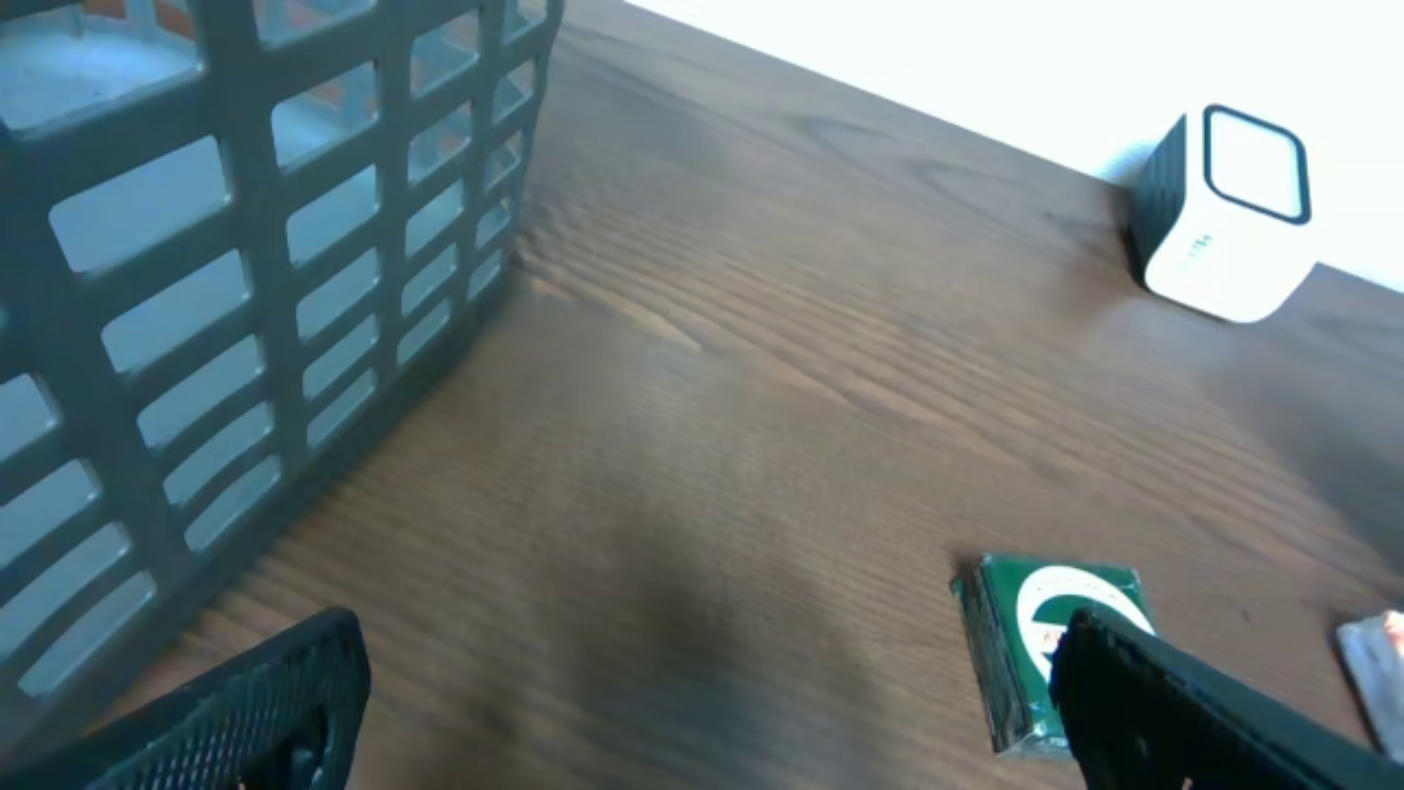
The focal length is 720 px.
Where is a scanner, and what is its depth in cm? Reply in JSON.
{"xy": [1229, 209], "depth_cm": 42.4}
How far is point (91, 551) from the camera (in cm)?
15.2
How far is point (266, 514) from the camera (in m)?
0.20
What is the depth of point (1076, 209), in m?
0.52
